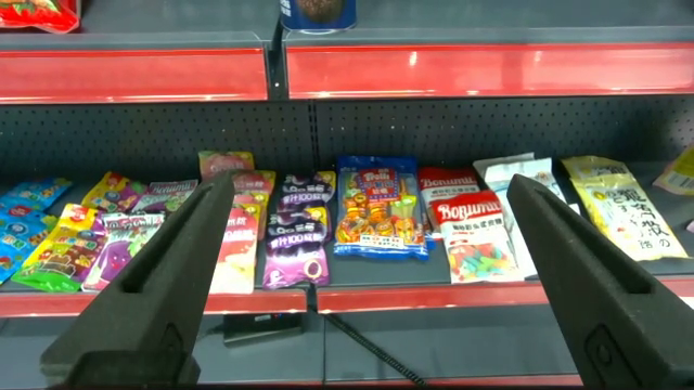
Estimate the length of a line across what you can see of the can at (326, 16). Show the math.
True size ≈ 6.1 cm
Edges: (281, 16), (356, 16)
Size in pixels = 356 - 281 = 75 px
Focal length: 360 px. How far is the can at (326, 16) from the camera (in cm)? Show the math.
Depth = focal length * true size / size in pixels = 360 * 6.1 / 75 = 29.3 cm
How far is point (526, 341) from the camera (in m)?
0.928
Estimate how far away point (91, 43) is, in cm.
27.8
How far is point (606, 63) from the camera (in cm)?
28.7
